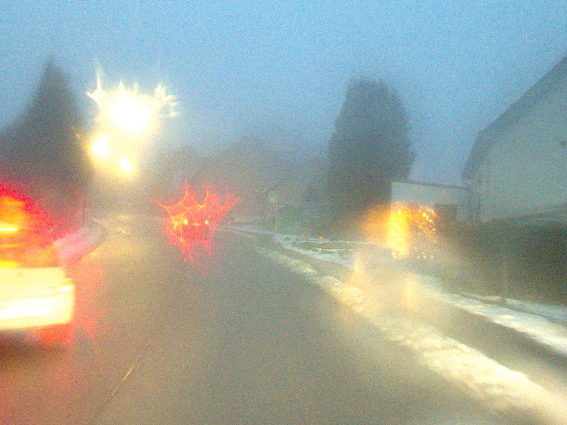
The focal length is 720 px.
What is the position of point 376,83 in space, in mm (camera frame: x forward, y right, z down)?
(39805, 5121, -6800)

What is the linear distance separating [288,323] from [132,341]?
8.28 feet

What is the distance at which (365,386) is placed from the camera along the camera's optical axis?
22.4 feet

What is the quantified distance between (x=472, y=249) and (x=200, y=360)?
8.97m

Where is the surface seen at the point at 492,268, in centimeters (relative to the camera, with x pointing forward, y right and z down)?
(1529, 443, 114)

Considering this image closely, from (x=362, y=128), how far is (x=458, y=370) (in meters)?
32.4

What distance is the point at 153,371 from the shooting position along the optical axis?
7350 millimetres

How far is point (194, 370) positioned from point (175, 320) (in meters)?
3.50

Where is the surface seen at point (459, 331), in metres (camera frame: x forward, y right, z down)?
(9.55, 2.34, 1.51)

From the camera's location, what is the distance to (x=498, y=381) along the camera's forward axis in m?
6.79

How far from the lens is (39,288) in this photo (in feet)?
26.1

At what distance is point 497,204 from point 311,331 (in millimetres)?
14890

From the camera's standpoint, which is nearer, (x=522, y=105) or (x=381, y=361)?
(x=381, y=361)

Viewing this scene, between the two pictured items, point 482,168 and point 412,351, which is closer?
point 412,351

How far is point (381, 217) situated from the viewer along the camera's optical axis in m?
39.1

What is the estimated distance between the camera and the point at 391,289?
54.1 feet

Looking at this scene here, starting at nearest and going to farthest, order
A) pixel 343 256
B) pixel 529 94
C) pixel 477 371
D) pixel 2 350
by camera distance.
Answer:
pixel 477 371 → pixel 2 350 → pixel 529 94 → pixel 343 256

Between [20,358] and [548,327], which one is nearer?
[20,358]

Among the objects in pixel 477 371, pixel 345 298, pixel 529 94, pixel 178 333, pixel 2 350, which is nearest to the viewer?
pixel 477 371

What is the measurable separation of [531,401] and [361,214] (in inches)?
1314

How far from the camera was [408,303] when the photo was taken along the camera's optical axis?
13.3m

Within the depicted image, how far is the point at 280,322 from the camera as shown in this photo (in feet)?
36.9

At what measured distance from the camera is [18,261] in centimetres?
784
